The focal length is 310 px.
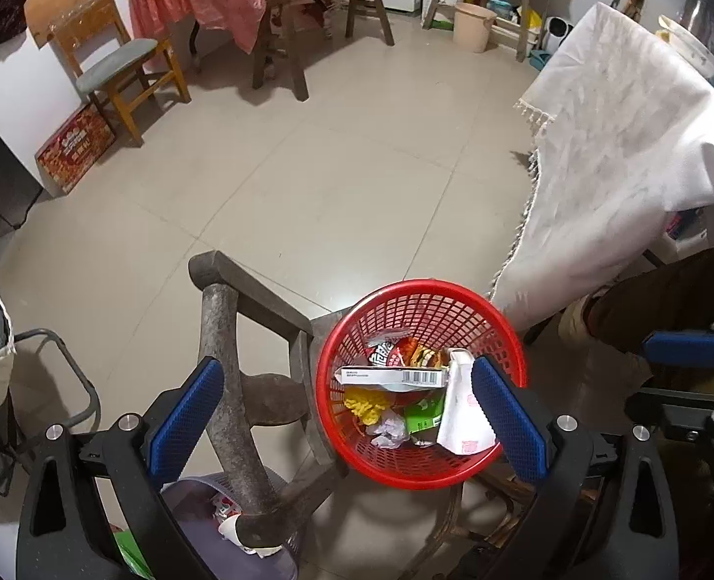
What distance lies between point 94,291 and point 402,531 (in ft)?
3.853

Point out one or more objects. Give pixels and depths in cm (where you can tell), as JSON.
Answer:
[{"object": "tiled floor", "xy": [323, 178], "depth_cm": 91.7}, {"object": "dark wooden chair", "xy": [229, 352], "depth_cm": 21.5}, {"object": "red snack wrapper", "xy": [383, 349], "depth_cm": 33.6}, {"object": "white cloth", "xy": [616, 153]}, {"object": "green packet", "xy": [422, 414], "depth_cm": 30.7}, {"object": "red mesh basket", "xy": [420, 384]}]

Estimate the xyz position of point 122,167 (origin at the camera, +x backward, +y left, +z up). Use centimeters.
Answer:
(-99.3, 106.0, 53.5)

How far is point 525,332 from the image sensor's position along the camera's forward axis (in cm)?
71.9

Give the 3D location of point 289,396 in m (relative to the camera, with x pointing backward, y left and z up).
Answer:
(-0.312, 0.073, -0.116)

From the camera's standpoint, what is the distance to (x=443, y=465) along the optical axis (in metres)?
0.266

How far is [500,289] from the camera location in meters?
0.462

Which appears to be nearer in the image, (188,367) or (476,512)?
(476,512)

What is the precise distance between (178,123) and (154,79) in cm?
40.5

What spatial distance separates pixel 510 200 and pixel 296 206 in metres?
0.691

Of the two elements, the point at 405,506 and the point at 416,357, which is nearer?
the point at 416,357

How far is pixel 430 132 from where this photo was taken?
1.009m

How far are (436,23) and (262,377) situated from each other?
92.59 inches

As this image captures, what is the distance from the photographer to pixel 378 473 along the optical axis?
9.33 inches

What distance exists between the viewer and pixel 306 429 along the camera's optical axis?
36.2 centimetres

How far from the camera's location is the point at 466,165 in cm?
94.4

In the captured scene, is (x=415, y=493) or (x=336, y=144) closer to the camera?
(x=415, y=493)

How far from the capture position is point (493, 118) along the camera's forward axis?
3.488ft
